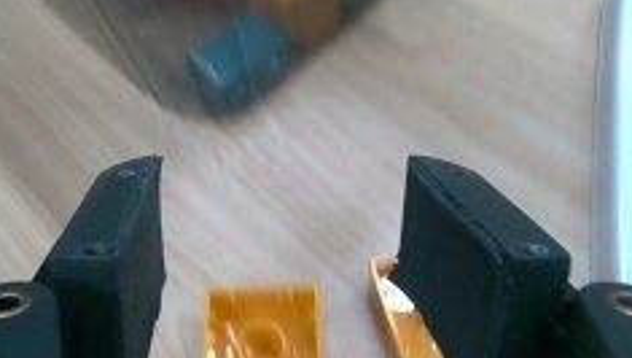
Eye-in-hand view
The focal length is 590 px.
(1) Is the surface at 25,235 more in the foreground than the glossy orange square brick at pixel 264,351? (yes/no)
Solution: no
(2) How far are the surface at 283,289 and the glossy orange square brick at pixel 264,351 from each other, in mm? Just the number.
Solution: 18
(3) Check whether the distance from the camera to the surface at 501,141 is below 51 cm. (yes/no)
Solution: yes
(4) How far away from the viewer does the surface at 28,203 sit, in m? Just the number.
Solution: 0.206
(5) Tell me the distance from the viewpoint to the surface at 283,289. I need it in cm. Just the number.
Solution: 16.6
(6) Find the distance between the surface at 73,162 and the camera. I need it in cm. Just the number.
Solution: 21.3
